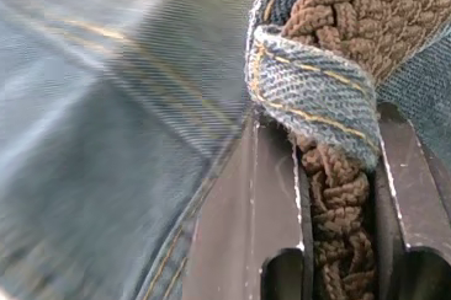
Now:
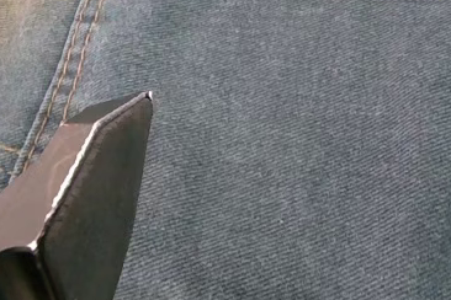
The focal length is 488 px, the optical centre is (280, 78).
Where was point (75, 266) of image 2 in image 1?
on the gripper
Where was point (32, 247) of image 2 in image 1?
on the gripper
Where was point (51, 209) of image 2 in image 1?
on the gripper
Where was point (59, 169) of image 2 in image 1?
on the gripper
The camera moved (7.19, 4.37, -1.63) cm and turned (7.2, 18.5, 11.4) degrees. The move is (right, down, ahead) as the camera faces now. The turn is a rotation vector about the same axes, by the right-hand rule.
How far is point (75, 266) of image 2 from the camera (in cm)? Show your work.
In image 1: it moves with the camera, so can't triangulate
Depth ≈ 6.7 cm
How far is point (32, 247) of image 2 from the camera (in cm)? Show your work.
In image 1: it moves with the camera, so can't triangulate
Depth ≈ 5.8 cm
